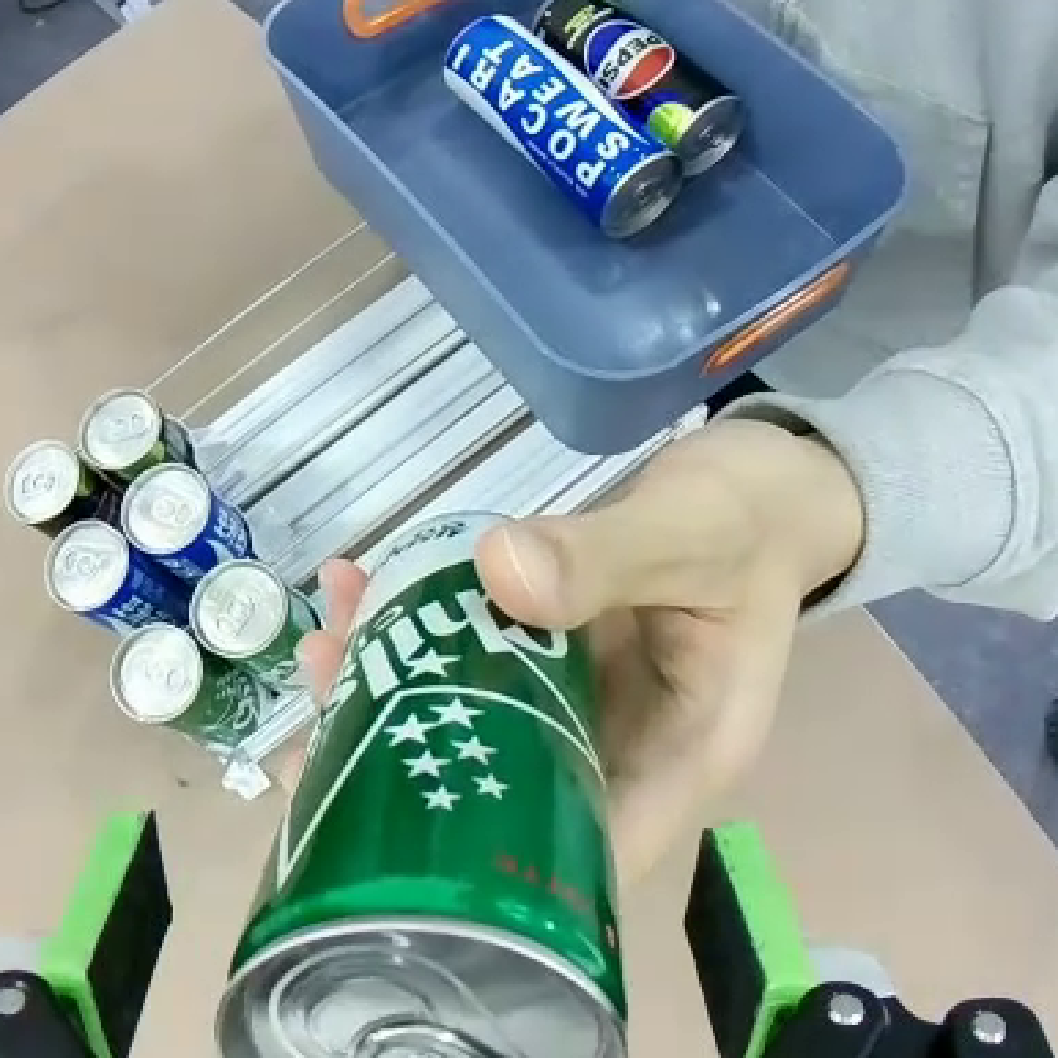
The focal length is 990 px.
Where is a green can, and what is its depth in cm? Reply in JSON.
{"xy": [168, 681], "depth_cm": 49.4}
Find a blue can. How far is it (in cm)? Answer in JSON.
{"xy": [179, 522], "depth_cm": 51.7}
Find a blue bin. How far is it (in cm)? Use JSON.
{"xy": [612, 335], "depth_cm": 44.8}
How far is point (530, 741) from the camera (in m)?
0.13
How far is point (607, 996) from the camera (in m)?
0.10
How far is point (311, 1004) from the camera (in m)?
0.10
